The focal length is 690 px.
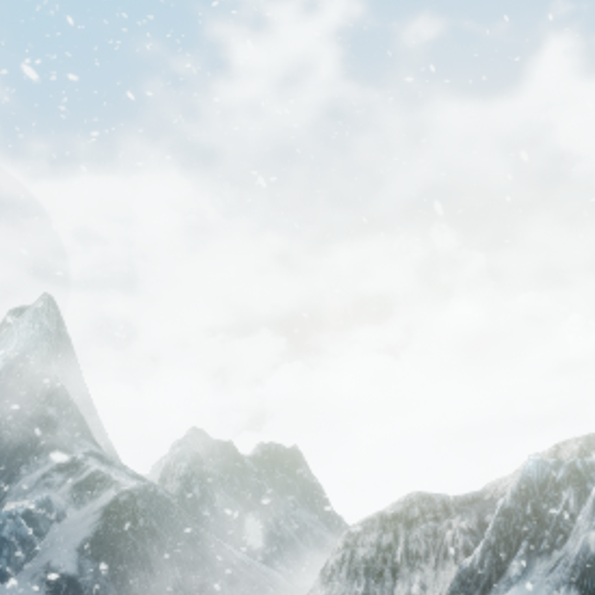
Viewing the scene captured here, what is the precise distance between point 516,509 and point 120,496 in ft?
110

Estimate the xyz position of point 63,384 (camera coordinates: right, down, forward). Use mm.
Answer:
(-20819, 8819, 70825)

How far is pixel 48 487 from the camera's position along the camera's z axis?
52.8 meters

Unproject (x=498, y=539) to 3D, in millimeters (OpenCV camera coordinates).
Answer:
(5966, 7265, 19185)

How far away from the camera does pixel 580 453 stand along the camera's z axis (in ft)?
73.8

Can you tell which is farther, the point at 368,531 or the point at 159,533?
the point at 159,533

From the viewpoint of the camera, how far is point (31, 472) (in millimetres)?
55678

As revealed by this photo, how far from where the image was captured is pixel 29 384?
219 feet

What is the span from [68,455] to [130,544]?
15355 mm

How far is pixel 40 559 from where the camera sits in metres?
44.0

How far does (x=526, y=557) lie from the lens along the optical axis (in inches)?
712

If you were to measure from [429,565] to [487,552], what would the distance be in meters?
4.35

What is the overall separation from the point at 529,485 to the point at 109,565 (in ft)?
101

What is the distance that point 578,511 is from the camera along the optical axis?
18.4 metres

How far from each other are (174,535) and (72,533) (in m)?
6.02

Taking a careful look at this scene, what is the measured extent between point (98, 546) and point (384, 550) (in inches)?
1018

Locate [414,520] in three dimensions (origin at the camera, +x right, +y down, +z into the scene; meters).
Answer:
(4.42, 8.38, 24.67)

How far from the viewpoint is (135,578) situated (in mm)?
42584

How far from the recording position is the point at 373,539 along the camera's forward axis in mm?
24887
